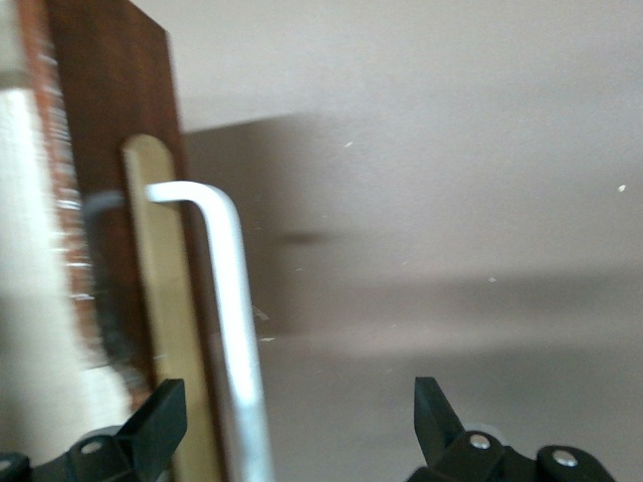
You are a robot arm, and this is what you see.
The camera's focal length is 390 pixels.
The vector from the surface at x=47, y=285 to the white handle at pixel x=238, y=331 has a length of 13.8 cm.
Of the surface at x=526, y=285 and the white handle at pixel x=238, y=331, the more distant from the viewpoint is the surface at x=526, y=285.
Of the surface at x=536, y=115 and the surface at x=201, y=319, the one nearer the lens is the surface at x=201, y=319.
From where the picture was taken, the surface at x=279, y=137 is about 29.8 cm away.
The distance from the camera to the surface at x=324, y=368 is 31.3 cm.
Measured from the camera, the surface at x=47, y=285 is 22.2 cm away.
